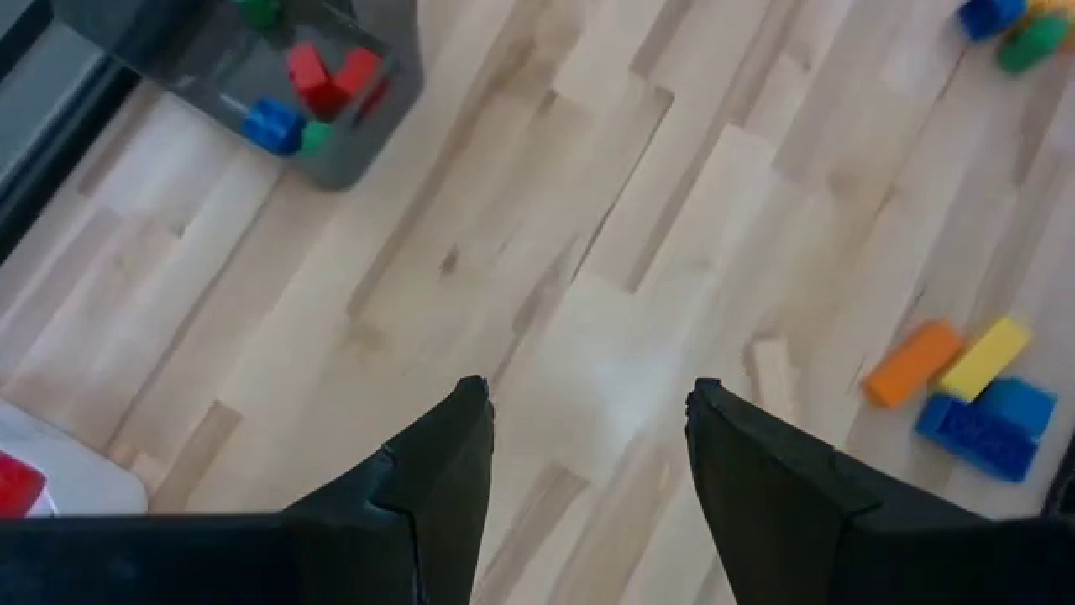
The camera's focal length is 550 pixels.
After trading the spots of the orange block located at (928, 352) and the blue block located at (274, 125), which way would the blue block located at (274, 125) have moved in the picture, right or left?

right

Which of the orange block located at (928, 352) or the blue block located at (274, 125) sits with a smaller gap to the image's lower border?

the orange block

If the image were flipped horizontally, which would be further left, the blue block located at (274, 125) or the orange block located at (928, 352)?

the orange block

